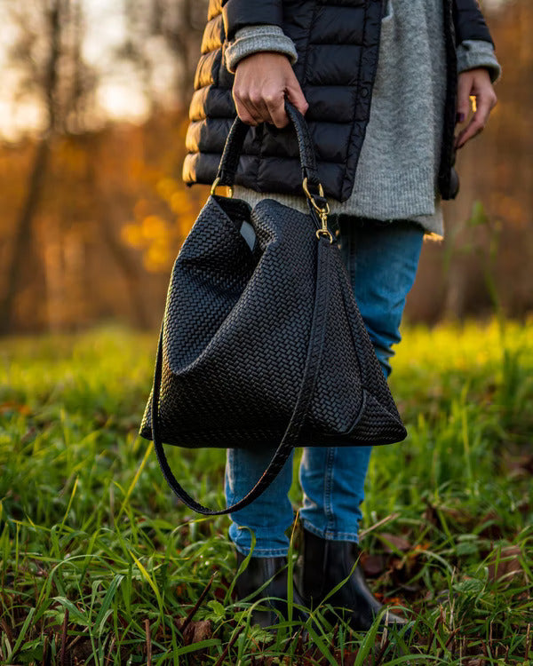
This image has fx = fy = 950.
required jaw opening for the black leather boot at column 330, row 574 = 0.10 m
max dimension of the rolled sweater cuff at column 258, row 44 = 0.10 m
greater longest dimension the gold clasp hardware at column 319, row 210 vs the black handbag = the black handbag
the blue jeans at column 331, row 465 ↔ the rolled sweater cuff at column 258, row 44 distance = 0.67 m
